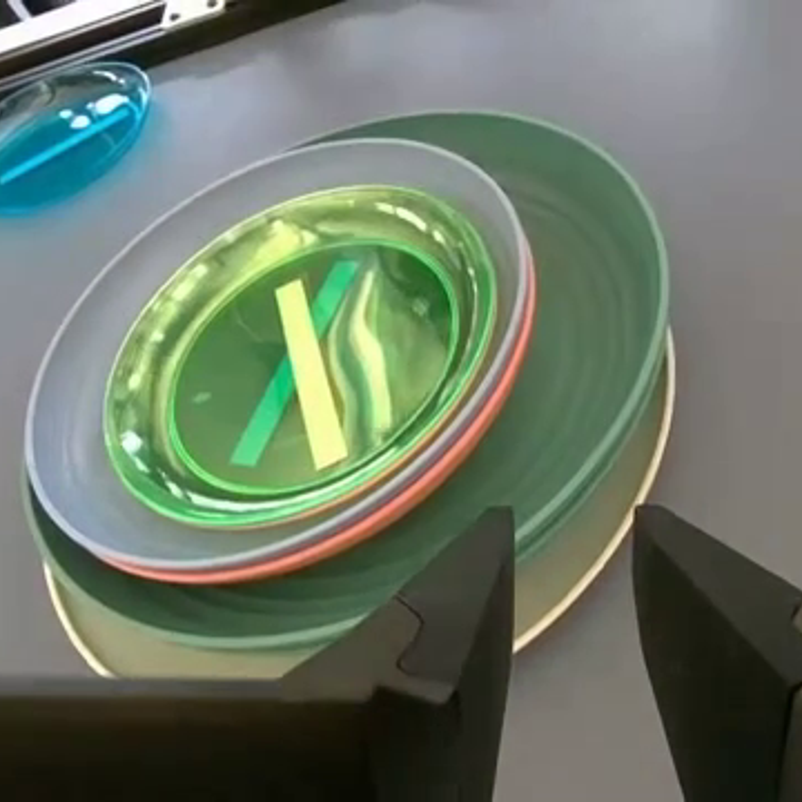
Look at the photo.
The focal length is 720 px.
end effector tip to the translucent bright green plate at pixel (308, 359) distance:
198 millimetres.
